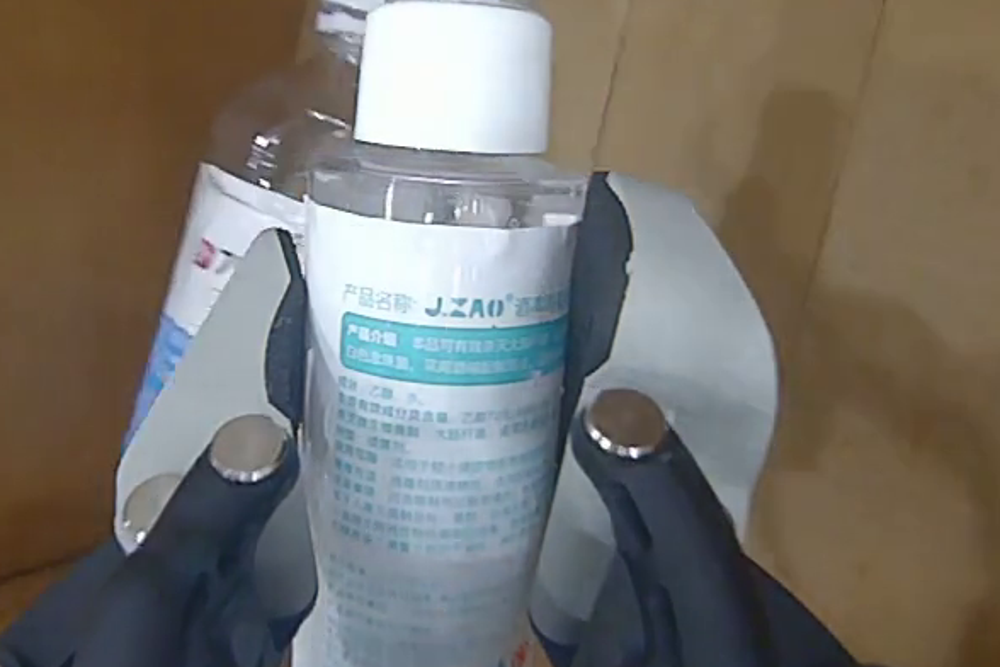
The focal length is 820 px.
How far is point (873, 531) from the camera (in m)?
0.185
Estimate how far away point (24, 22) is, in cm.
20.1
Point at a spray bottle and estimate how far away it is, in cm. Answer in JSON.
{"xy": [451, 60], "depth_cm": 10.2}
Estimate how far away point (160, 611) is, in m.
0.069
